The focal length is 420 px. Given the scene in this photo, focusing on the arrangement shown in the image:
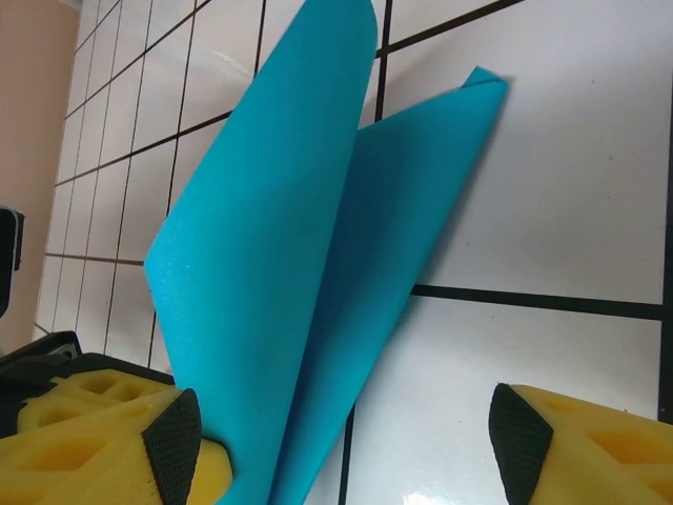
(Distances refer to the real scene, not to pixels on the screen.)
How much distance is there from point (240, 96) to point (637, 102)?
0.212 meters

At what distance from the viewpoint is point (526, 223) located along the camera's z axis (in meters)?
0.127

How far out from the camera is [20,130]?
23.74 inches

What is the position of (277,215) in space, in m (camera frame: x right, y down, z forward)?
(-0.016, -0.011, 0.111)

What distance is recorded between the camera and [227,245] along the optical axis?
10.9cm

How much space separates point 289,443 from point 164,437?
9.5 centimetres

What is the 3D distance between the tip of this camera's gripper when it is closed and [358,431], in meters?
0.079

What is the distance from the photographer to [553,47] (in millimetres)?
127

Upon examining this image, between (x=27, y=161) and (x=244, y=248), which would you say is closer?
(x=244, y=248)

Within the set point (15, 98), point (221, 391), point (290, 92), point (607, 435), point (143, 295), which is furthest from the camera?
point (15, 98)

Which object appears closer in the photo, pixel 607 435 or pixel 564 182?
pixel 607 435

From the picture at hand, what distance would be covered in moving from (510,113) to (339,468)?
148 mm

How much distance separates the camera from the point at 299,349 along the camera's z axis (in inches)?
5.21

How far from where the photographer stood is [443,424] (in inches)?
5.46

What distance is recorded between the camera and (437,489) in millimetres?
137

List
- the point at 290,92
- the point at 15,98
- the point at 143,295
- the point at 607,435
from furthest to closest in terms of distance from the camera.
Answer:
the point at 15,98 > the point at 143,295 > the point at 290,92 > the point at 607,435

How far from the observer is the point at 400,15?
0.173 metres

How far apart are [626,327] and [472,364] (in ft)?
0.147

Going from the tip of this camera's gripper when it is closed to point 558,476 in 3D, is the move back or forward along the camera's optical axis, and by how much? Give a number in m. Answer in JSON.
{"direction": "back", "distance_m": 0.027}

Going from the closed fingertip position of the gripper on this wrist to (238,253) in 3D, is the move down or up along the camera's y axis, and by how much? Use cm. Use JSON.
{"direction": "up", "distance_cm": 3.5}

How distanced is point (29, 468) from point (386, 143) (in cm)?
14.1

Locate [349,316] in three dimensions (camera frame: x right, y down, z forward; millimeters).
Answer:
(5, 23, 160)

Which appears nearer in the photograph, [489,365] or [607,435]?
[607,435]

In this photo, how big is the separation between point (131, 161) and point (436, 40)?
31.9 centimetres

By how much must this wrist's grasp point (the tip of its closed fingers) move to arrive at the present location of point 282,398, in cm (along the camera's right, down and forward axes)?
(-1.9, 1.1, 4.1)

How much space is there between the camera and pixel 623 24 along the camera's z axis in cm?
11.5

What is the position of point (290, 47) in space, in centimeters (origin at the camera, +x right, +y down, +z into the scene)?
(-1.1, -5.1, 10.0)
